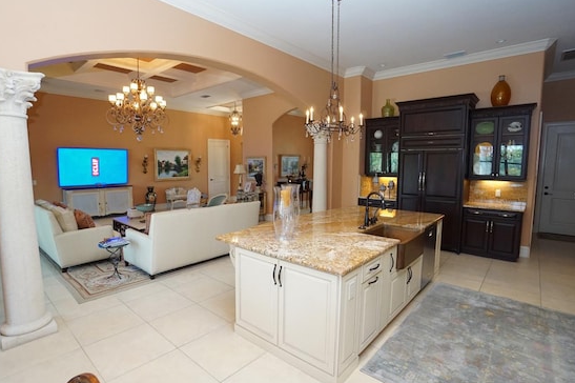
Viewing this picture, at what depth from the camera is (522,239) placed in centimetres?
522

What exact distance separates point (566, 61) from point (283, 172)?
21.9ft

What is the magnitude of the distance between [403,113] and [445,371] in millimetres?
4340

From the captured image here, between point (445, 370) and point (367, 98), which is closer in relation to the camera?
point (445, 370)

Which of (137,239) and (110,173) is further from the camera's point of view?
(110,173)

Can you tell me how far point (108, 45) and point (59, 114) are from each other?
5.89 metres

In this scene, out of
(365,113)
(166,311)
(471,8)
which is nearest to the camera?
(166,311)

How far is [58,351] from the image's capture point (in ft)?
8.10

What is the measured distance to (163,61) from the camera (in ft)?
20.5

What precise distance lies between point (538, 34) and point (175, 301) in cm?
606

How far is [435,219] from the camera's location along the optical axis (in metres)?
3.84

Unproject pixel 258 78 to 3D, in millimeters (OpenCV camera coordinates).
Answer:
(-447, -1682, 4537)

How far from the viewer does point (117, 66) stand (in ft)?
21.1

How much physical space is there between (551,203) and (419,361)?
20.2 feet

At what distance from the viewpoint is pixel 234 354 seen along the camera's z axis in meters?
2.52

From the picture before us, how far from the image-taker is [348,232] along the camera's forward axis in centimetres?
300

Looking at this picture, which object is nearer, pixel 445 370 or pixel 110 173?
pixel 445 370

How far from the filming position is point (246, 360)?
244 centimetres

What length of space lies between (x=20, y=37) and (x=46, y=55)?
20 centimetres

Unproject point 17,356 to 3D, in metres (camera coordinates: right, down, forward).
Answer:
(-2.23, 1.35, 2.39)

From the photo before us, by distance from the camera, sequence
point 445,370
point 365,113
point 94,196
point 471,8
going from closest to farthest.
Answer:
point 445,370 → point 471,8 → point 365,113 → point 94,196

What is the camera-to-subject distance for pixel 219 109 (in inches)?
417

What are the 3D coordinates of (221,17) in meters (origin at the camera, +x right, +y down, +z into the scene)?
(-0.83, -2.17, 3.79)
